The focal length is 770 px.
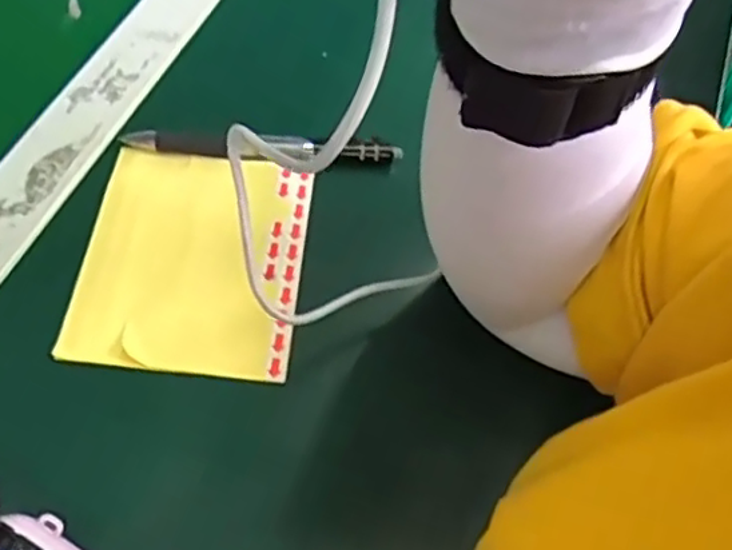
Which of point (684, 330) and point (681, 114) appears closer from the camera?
point (684, 330)

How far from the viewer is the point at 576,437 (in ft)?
0.849

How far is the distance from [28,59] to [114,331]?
464 mm

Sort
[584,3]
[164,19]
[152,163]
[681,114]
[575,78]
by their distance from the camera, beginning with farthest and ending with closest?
[164,19], [152,163], [681,114], [575,78], [584,3]

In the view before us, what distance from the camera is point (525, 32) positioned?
185 millimetres

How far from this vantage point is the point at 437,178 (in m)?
0.282

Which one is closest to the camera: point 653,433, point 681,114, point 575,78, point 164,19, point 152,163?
point 575,78

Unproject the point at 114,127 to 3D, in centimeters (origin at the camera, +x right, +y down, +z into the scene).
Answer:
(-13.1, -7.7, 40.2)

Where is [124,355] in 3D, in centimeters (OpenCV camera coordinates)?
(-10.4, 3.5, 33.2)

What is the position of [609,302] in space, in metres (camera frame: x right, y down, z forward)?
(0.088, 0.010, 0.277)

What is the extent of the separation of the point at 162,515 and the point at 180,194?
0.307m

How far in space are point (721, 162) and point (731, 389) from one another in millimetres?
80

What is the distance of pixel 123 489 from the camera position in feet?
1.917

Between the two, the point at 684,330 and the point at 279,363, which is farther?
the point at 279,363

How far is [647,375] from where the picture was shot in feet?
0.853

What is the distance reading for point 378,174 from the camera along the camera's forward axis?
1.334 ft

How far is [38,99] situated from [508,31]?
644 millimetres

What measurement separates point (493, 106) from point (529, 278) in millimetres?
105

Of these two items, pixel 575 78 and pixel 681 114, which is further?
pixel 681 114

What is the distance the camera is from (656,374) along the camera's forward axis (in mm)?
256

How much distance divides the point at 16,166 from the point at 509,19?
28.8 cm

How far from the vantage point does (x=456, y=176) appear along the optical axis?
279mm

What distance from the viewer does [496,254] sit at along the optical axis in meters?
0.297
